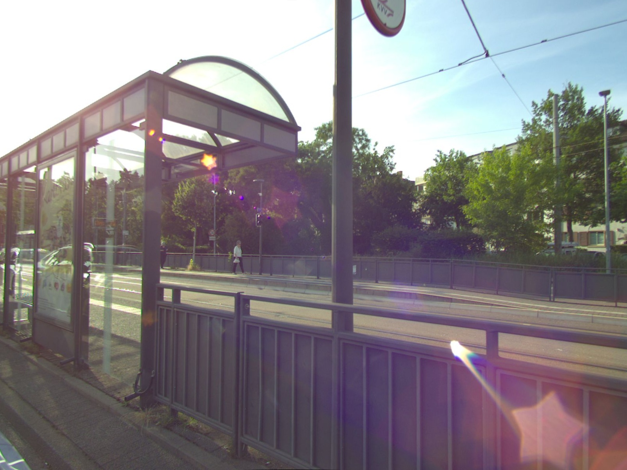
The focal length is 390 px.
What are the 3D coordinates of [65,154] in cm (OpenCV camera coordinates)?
(-261, -82, 398)

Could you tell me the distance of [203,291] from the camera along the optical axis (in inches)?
560

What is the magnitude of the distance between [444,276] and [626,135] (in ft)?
138

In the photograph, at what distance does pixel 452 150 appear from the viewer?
108ft

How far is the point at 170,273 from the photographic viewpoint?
1914cm

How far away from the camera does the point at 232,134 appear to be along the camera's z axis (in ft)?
11.8

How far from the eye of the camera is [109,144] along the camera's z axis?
366 cm

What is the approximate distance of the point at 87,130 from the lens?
3753 millimetres

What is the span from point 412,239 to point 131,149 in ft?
82.0

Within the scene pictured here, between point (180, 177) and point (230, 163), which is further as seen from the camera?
point (180, 177)

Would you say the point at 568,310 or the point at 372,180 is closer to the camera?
the point at 568,310

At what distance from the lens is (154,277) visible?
1994cm

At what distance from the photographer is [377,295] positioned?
1189 cm

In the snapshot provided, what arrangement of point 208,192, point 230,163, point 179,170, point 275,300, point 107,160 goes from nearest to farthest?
1. point 107,160
2. point 230,163
3. point 179,170
4. point 275,300
5. point 208,192

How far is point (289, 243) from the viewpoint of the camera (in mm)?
32516

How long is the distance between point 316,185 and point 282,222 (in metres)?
6.11

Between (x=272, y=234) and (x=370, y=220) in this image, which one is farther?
(x=272, y=234)

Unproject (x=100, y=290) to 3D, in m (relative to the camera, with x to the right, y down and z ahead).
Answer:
(-7.98, 2.02, 14.30)

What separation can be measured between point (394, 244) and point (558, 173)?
1037 cm

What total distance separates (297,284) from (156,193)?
1111 centimetres

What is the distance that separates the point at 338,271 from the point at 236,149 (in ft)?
38.0

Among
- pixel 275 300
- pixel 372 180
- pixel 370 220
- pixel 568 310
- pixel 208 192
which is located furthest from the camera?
pixel 372 180

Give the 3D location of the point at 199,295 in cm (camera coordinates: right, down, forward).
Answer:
(-387, 199, 1303)
